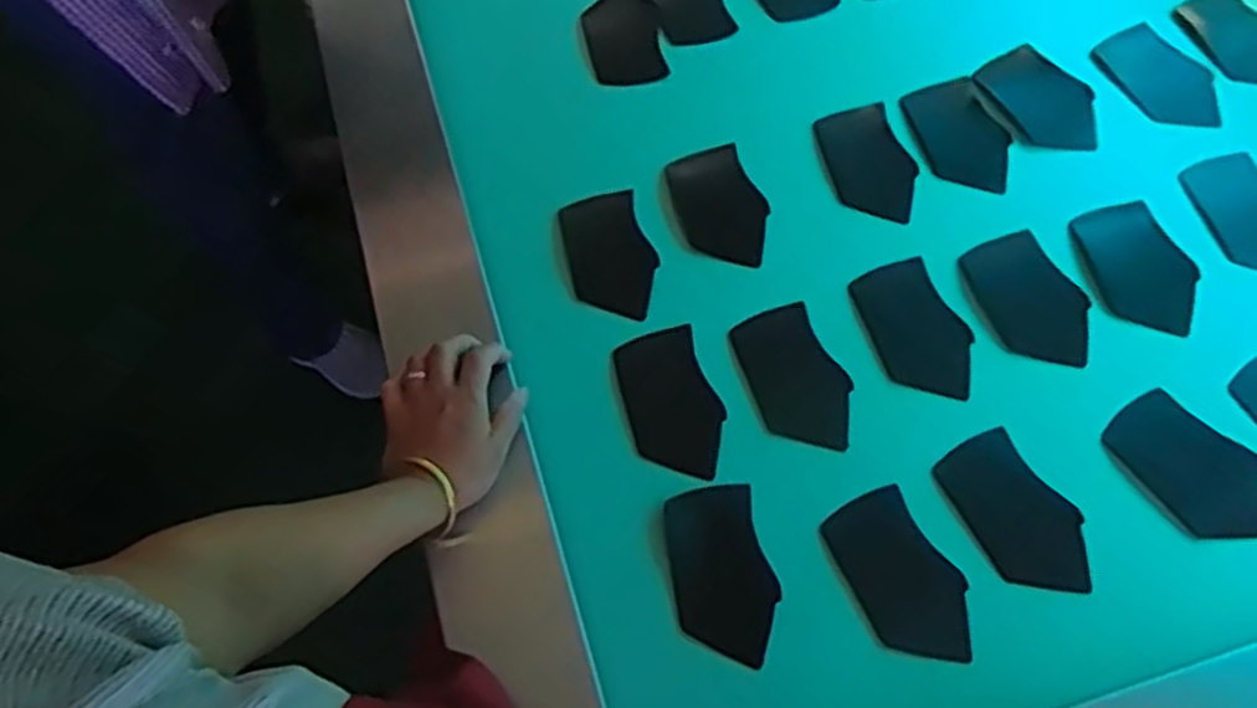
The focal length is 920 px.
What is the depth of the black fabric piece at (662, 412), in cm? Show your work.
Edge pixels: (665, 329), (709, 480)
True span ≈ 12.8 cm
Span in pixels = √((709 - 665)² + (480 - 329)²) = 157 px
Depth = focal length × true span / span in pixels = 920 × 12.8 / 157 = 75.0 cm
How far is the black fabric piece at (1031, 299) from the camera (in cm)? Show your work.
Edge pixels: (989, 240), (1081, 367)
True span ≈ 13.1 cm
Span in pixels = √((1081 - 989)² + (367 - 240)²) = 157 px
Depth = focal length × true span / span in pixels = 920 × 13.1 / 157 = 76.8 cm
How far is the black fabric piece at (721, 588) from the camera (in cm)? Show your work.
Edge pixels: (715, 485), (747, 667)
True span ≈ 13.5 cm
Span in pixels = √((747 - 715)² + (667 - 485)²) = 185 px
Depth = focal length × true span / span in pixels = 920 × 13.5 / 185 = 67.1 cm
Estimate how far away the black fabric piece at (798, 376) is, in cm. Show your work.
Edge pixels: (779, 307), (841, 451)
True span ≈ 12.8 cm
Span in pixels = √((841 - 779)² + (451 - 307)²) = 157 px
Depth = focal length × true span / span in pixels = 920 × 12.8 / 157 = 75.0 cm
